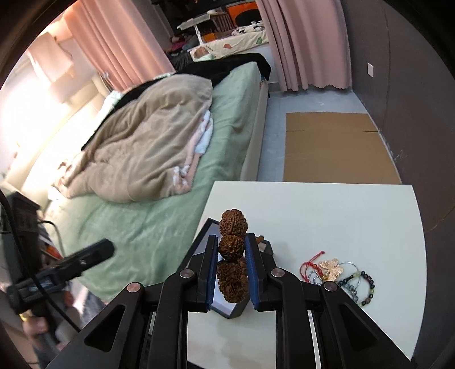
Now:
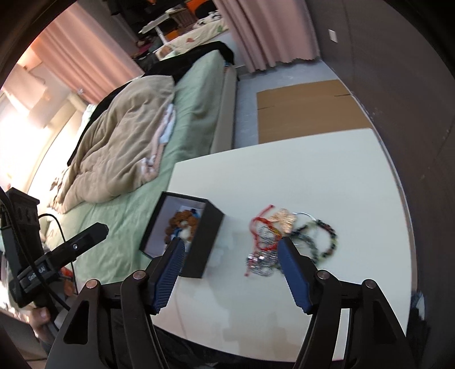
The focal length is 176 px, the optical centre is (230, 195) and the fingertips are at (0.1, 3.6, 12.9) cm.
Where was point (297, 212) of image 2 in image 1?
[344, 261]
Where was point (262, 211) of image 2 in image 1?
[313, 257]
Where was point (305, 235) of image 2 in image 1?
[350, 285]
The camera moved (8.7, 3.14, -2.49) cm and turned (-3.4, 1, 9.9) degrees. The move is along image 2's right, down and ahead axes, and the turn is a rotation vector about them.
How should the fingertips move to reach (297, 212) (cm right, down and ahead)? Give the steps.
In image 1: (344, 261)
Lens distortion: too large to triangulate
Depth: about 24.1 cm
Right of the camera: about 9.8 cm
Down from the camera: about 2.5 cm
Offset = (right, down, depth) - fingertips = (9.8, 2.5, 24.1) - (0.1, 3.6, 12.9) = (9.7, -1.1, 11.2) cm
Between the fingers? no
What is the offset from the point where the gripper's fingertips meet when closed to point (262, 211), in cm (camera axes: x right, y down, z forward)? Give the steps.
In image 1: (313, 257)
Lens distortion: too large to triangulate
Depth: about 26.7 cm
Right of the camera = (x - centre x) * depth / focal length = (262 - 230) * 26.7 / 176 = 4.9 cm
Down from the camera = (y - centre y) * depth / focal length = (211 - 195) * 26.7 / 176 = 2.4 cm
Offset = (right, down, depth) - fingertips = (4.9, 2.4, 26.7) - (0.1, 3.6, 12.9) = (4.8, -1.2, 13.8) cm
Between the fingers? no
